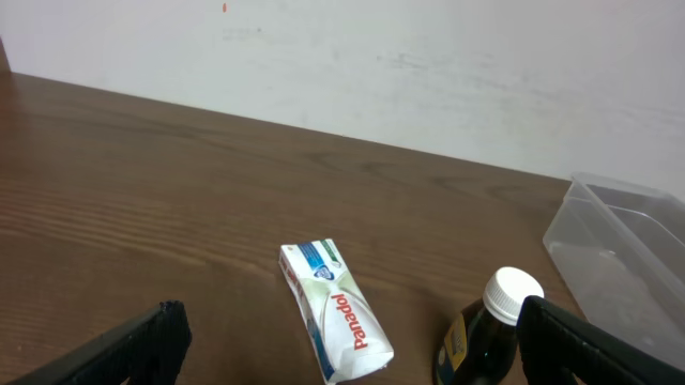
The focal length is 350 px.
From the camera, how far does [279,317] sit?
289 mm

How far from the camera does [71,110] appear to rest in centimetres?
51.6

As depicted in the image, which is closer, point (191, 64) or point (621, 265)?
point (621, 265)

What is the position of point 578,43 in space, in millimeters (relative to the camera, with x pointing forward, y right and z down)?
(520, 351, -227)

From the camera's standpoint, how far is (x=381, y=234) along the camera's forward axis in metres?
0.41

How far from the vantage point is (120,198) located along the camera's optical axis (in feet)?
1.23

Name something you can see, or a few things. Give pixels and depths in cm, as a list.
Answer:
- white Panadol packet (334, 310): 26.3 cm
- white cap (514, 292): 20.4 cm

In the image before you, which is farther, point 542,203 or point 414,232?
point 542,203

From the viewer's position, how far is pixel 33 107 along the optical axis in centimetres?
50.4

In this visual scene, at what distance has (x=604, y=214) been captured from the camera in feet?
1.19

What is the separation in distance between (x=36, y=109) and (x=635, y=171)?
992 millimetres

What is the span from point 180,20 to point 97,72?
0.596 ft

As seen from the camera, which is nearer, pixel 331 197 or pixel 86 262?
pixel 86 262

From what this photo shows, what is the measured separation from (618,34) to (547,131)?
16.4 centimetres

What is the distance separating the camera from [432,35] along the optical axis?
0.53 meters

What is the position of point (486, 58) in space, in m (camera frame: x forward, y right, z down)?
(0.538, 0.218, -0.211)

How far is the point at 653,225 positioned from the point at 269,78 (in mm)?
571

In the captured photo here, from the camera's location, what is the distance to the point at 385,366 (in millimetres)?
268
